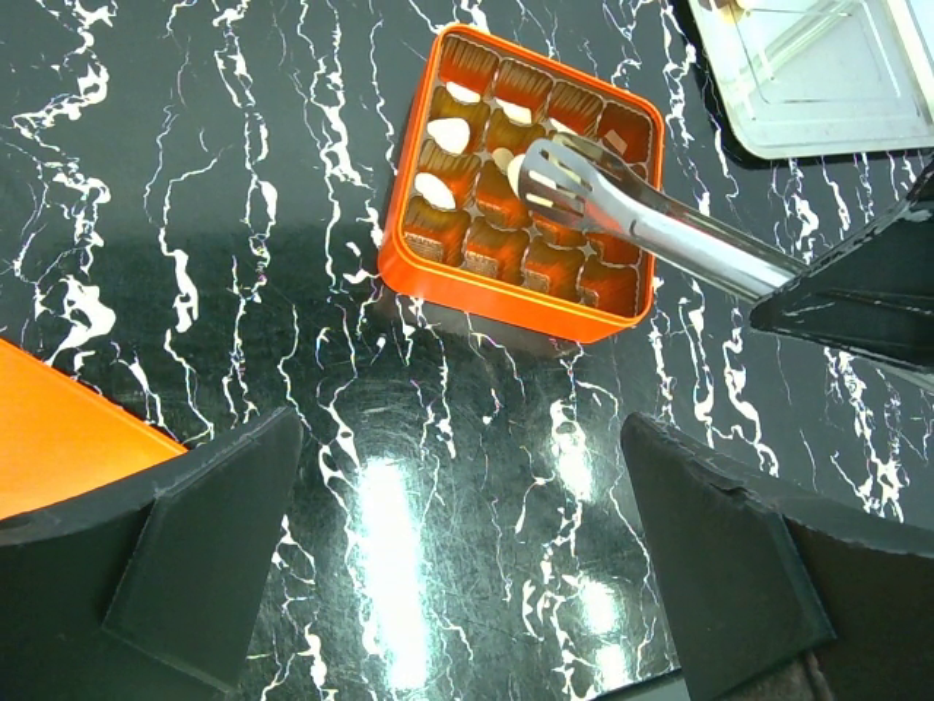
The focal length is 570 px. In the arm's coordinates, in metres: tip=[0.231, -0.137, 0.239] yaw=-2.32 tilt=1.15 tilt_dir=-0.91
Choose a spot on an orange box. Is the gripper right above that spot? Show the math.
Orange box: at (502, 301)
Where the gripper would land: (344, 471)
Gap right in the image ≈ 0.091 m
Gap up in the image ≈ 0.112 m
Image right, in the arm's axes = (cos(yaw), sin(yaw)) = (cos(-2.32), sin(-2.32)) = (-0.681, -0.732)
Image up, in the arm's axes = (-sin(yaw), cos(yaw)) = (0.732, -0.681)
Move = gap right * image right + gap up * image up = 0.091 * (-0.681, -0.732) + 0.112 * (0.732, -0.681) = (0.020, -0.143) m
Target = tip + move = (0.231, -0.137) + (0.020, -0.143) = (0.251, -0.280) m
Distance to move = sqrt(0.020^2 + (-0.143)^2) = 0.144 m
Lined up (within 0.02 m)? 0.144 >= 0.02, so no
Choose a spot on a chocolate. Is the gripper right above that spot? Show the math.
Chocolate: at (453, 133)
Where the gripper would land: (344, 471)
Gap right in the image ≈ 0.057 m
Gap up in the image ≈ 0.236 m
Image right, in the arm's axes = (cos(yaw), sin(yaw)) = (cos(-2.32), sin(-2.32)) = (-0.681, -0.732)
Image up, in the arm's axes = (-sin(yaw), cos(yaw)) = (0.732, -0.681)
Move = gap right * image right + gap up * image up = 0.057 * (-0.681, -0.732) + 0.236 * (0.732, -0.681) = (0.134, -0.202) m
Target = tip + move = (0.231, -0.137) + (0.134, -0.202) = (0.365, -0.339) m
Distance to move = sqrt(0.134^2 + (-0.202)^2) = 0.242 m
Lined up (within 0.02 m)? 0.242 >= 0.02, so no
